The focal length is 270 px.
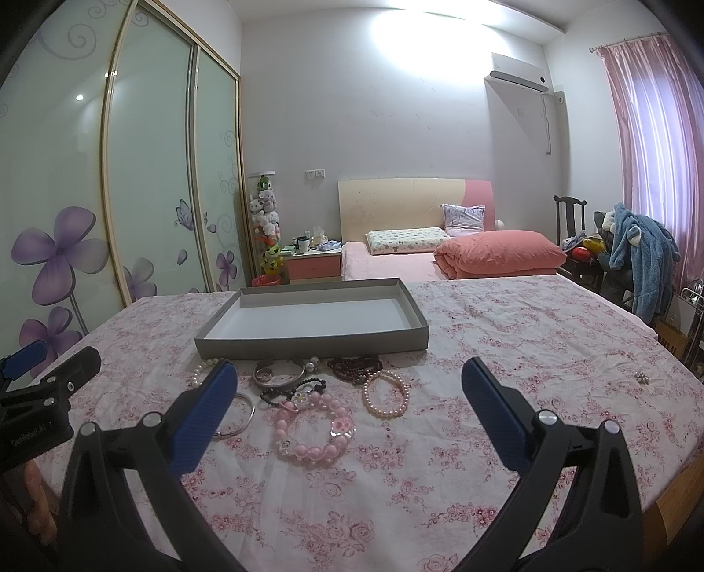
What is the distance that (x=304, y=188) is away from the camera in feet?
7.575

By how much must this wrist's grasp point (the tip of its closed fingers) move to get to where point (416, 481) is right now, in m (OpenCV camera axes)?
(0.051, 0.116, 0.038)

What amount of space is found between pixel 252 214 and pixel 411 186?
1408 millimetres

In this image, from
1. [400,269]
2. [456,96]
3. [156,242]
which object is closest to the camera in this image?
[156,242]

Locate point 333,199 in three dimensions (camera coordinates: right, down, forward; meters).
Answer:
(-0.157, -0.783, 2.348)

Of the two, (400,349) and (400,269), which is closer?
(400,349)

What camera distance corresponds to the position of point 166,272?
3.980 ft

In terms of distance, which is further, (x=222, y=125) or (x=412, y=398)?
(x=222, y=125)

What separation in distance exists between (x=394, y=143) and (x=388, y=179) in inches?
14.28

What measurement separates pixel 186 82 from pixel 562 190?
3.719 m

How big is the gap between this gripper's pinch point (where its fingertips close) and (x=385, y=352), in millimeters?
225

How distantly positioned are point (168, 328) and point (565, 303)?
0.793m

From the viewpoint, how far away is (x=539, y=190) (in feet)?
7.499

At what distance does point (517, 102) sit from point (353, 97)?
1.784 m

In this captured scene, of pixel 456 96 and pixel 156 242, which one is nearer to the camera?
pixel 156 242

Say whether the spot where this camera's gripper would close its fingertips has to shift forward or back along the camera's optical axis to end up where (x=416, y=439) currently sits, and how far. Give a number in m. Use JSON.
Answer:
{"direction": "forward", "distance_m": 0.081}

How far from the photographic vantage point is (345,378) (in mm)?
303

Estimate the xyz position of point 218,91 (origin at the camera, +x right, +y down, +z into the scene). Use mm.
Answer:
(-1073, -1588, 1569)

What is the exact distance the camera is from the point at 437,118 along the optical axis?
2.092m

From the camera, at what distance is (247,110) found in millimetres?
2029

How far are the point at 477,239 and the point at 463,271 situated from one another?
23.2cm

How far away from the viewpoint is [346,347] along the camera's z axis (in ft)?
1.108

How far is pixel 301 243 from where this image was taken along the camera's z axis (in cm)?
225.2

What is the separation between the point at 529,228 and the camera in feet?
7.934

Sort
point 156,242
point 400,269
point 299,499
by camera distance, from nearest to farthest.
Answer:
point 299,499 < point 156,242 < point 400,269

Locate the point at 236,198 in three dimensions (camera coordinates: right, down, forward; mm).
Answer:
(-1003, -779, 2139)

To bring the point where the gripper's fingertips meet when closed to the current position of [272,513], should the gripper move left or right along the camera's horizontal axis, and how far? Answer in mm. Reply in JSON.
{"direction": "left", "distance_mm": 60}
